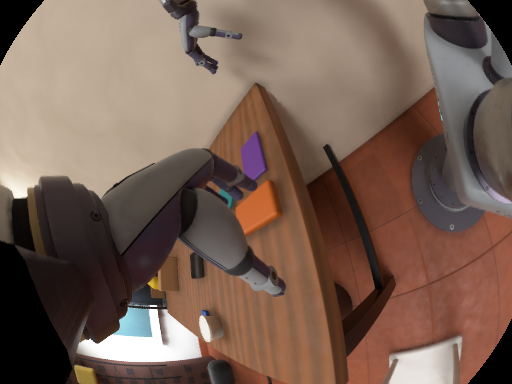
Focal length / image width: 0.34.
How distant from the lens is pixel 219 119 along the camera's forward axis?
0.73m

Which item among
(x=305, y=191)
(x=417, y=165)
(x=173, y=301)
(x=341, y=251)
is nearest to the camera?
(x=305, y=191)

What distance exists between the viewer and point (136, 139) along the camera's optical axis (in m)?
0.71

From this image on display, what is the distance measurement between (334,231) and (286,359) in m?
0.99

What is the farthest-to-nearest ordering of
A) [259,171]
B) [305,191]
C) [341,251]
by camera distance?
[341,251]
[259,171]
[305,191]

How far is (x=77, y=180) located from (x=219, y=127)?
1.19 m

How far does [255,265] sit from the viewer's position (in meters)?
0.11

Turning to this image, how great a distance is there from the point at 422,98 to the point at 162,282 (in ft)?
6.97

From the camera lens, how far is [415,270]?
584 mm

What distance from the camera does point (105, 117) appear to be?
535 mm

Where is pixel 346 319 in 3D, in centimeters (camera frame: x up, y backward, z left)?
(-39.0, -37.3, -27.7)

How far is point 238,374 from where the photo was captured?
144.8 centimetres

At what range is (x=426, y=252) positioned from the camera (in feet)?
1.83

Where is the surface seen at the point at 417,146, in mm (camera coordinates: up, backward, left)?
(274, -685, -971)

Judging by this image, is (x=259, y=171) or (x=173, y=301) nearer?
(x=259, y=171)

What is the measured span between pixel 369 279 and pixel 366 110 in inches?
39.48

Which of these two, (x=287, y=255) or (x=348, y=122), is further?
(x=348, y=122)

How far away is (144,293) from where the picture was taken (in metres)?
1.76

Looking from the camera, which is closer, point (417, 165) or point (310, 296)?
point (310, 296)

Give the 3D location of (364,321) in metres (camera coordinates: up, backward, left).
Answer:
(-0.385, -0.336, -0.322)

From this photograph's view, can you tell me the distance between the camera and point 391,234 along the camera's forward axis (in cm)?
76.6

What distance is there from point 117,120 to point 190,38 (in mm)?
587

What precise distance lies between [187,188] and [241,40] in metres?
0.63
